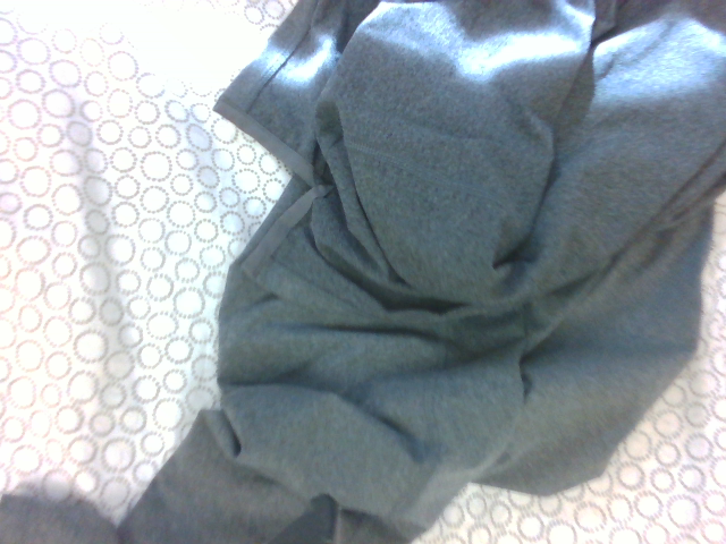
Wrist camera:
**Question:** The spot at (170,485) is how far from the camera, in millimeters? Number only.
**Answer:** 362

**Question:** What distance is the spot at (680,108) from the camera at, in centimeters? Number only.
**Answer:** 36.2

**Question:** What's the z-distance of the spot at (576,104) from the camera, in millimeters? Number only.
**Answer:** 370

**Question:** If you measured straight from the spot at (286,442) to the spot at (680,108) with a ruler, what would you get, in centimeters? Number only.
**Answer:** 26.7

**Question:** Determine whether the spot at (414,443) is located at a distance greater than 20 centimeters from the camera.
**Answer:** yes

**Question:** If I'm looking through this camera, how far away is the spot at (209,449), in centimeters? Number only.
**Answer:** 36.1

